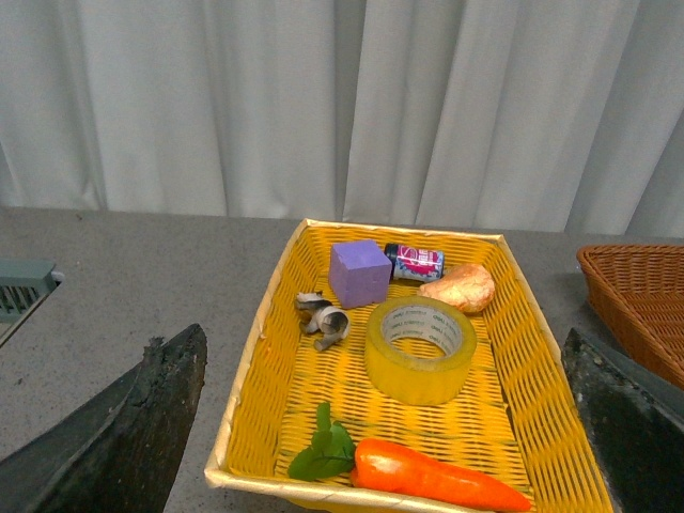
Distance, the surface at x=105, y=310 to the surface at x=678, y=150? Roughly 87.4 cm.
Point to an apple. This photo doesn't show any apple.
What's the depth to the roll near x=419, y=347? Close to 48.0 cm.
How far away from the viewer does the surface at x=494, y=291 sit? Its depth is about 50.7 cm.
